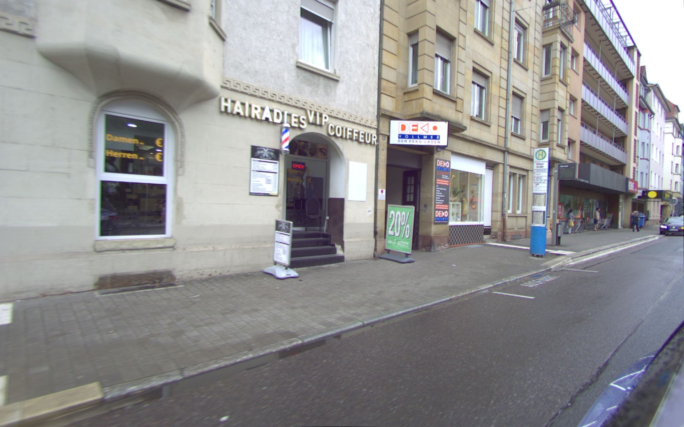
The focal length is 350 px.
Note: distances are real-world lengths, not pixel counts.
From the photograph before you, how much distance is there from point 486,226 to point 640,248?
7420 millimetres

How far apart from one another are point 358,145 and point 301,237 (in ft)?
9.25

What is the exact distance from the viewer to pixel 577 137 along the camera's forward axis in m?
22.1

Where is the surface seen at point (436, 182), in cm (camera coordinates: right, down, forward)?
(338, -88, 1203)

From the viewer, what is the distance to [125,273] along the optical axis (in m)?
5.84

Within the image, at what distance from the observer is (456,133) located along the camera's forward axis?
12706 millimetres

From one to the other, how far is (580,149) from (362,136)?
25.1m

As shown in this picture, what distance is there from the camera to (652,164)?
42.0 meters

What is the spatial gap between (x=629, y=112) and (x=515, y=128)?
85.2ft

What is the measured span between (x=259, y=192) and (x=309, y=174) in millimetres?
4507

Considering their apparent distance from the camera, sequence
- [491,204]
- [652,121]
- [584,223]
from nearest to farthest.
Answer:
[491,204] < [584,223] < [652,121]

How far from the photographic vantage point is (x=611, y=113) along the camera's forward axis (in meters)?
28.0

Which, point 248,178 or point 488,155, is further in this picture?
point 488,155

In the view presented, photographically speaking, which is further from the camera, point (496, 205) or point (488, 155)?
point (496, 205)

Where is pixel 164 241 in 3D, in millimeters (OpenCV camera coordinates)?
(-3059, 550, 6243)

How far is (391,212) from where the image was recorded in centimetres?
1023

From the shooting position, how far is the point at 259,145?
7.49 meters

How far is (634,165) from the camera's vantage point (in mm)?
33414

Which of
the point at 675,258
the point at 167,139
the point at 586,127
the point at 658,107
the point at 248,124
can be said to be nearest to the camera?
the point at 167,139

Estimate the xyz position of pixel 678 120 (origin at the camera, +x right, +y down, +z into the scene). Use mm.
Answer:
(57931, -14627, 60007)

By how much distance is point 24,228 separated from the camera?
505 centimetres

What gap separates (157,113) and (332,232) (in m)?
5.01

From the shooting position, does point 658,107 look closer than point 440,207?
No
